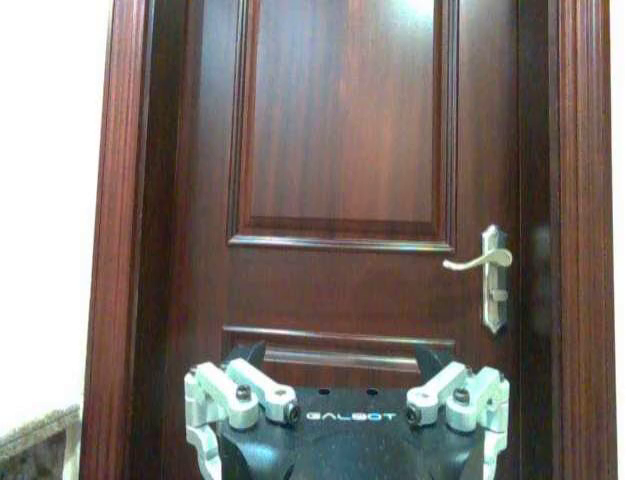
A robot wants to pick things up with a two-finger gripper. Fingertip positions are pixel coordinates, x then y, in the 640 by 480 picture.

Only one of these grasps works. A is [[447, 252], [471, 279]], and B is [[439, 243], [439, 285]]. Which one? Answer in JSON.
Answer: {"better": "A", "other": "off_balance"}

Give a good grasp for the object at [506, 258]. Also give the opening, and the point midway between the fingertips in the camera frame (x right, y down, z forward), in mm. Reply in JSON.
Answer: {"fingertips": [[471, 251], [473, 273]], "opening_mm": 31, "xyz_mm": [275, 26, 606]}

